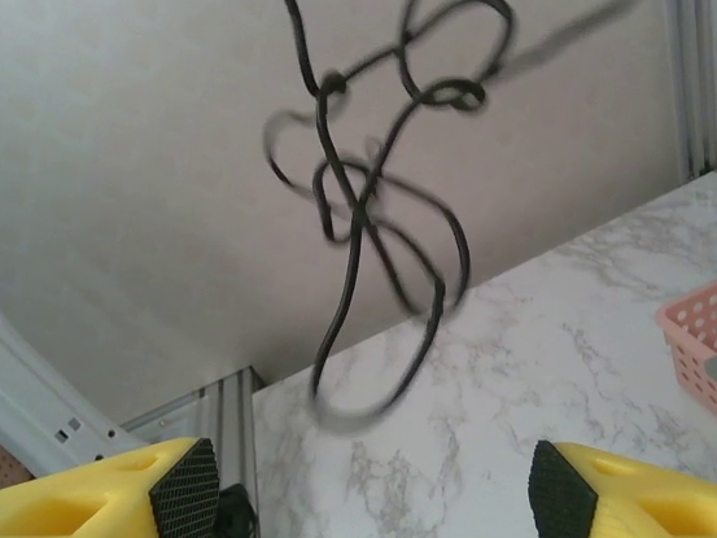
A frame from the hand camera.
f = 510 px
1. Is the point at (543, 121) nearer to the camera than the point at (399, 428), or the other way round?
The point at (399, 428)
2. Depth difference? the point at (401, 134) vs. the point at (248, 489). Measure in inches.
4.1 in
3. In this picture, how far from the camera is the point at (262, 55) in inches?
22.3 in
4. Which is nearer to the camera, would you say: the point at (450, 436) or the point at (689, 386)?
The point at (689, 386)
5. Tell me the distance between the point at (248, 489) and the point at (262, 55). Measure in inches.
18.5 in
